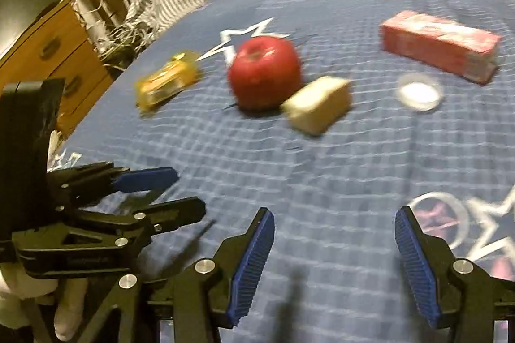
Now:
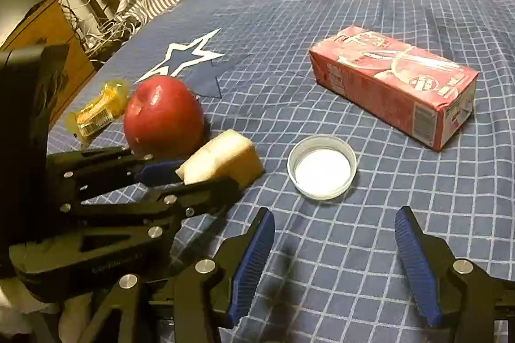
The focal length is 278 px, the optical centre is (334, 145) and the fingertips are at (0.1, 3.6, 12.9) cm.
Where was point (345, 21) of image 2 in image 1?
[388, 11]
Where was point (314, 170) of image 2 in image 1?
[414, 93]
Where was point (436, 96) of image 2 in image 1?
[480, 47]
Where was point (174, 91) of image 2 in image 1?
[283, 44]
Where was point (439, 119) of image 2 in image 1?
[484, 61]
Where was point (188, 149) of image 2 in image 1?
[295, 89]
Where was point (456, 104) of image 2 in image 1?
[491, 55]
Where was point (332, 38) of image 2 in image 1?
[395, 17]
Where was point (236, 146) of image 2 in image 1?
[338, 83]
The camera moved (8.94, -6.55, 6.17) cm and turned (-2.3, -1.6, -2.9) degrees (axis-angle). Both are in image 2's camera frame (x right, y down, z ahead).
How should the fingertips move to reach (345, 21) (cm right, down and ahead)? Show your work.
Match in image 1: (388, 11)
Lens distortion: too large to triangulate
Estimated depth: about 31.3 cm
Right of the camera: about 1.3 cm
Down from the camera: about -15.0 cm
Offset = (right, down, depth) - fingertips = (1.3, -15.0, 31.3) - (0.1, 3.6, 12.9) = (1.2, -18.6, 18.4) cm
Between the fingers? no
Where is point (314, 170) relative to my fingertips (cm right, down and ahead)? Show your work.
Match in image 1: (414, 93)
Lens distortion: small
Without the rotation = (414, 93) rotated by (2.3, 1.6, 2.9) degrees = (426, 85)
Disparity in x = 426 - 314 = 112 px
Pixels from centre = 426 - 334 = 92 px
Depth = (focal length * move right - pixels from centre * move ahead) / disparity = (278 * 8.94 - 92 * 6.17) / 112 = (2485.32 - 567.64) / 112 = 1917.68 / 112 = 17.1 cm
Right of the camera = (x - centre x) * depth / focal length = (314 - 334) * 17.1 / 278 = -1.2 cm
Down from the camera = (y - centre y) * depth / focal length = (170 - 145) * 17.1 / 278 = 1.5 cm
Offset = (right, down, depth) - fingertips = (-1.2, 1.5, 17.1) - (0.1, 3.6, 12.9) = (-1.3, -2.1, 4.2) cm
Between the fingers? no
